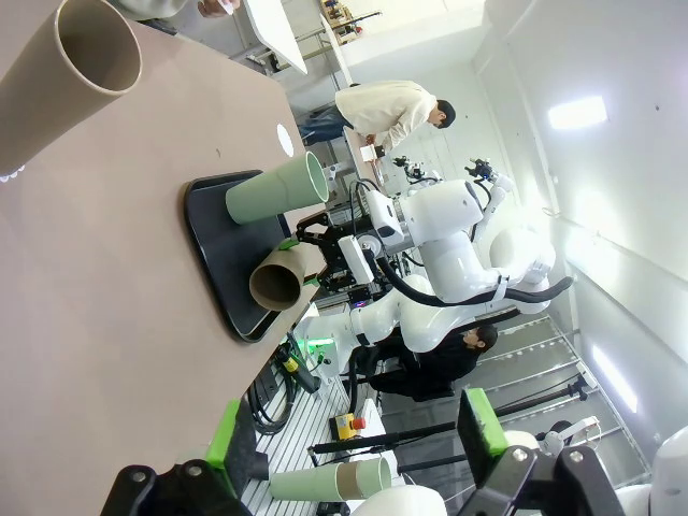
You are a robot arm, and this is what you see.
The camera depth at point column 302, row 355 is 105.5 cm.
From the lens, point column 590, row 312 is about 346.2 cm away.
The depth of point column 506, row 354 is 438.4 cm.
